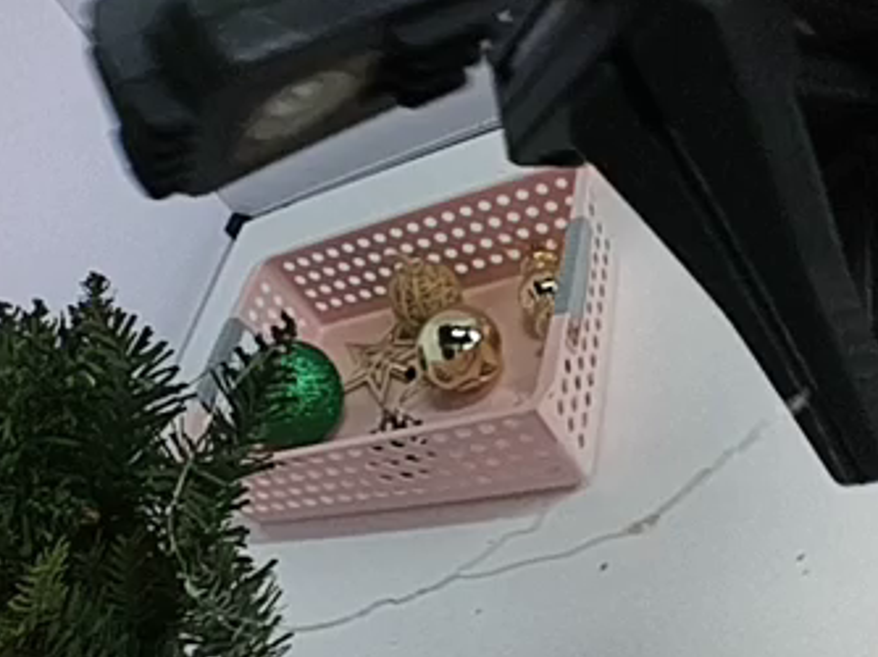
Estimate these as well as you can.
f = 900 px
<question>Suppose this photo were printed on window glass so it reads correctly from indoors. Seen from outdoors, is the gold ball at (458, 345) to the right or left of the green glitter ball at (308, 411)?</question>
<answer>left</answer>
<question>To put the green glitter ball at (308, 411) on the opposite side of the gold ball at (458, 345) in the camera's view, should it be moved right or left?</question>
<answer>right</answer>
